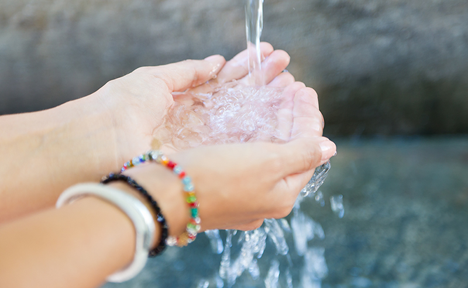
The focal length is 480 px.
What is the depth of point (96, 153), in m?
0.416
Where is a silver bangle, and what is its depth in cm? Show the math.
Pixel: (130, 211)
Endpoints: (89, 183), (147, 258)
Size in the image = √((147 − 89)² + (258 − 183)²) = 95 px
Physical size ≈ 5.3 cm
Depth = focal length × physical size / size in the image = 480 × 5.3 / 95 = 26.8 cm
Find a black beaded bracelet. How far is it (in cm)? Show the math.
Pixel: (152, 205)
Endpoints: (120, 174), (165, 247)
Size in the image = √((165 − 120)² + (247 − 174)²) = 86 px
Physical size ≈ 5.2 cm
Depth = focal length × physical size / size in the image = 480 × 5.2 / 86 = 29.0 cm
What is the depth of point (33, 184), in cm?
40.0
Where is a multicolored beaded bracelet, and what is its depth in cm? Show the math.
Pixel: (187, 189)
Endpoints: (152, 150), (195, 236)
Size in the image = √((195 − 152)² + (236 − 150)²) = 96 px
Physical size ≈ 6.3 cm
Depth = focal length × physical size / size in the image = 480 × 6.3 / 96 = 31.5 cm
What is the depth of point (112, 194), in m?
0.273
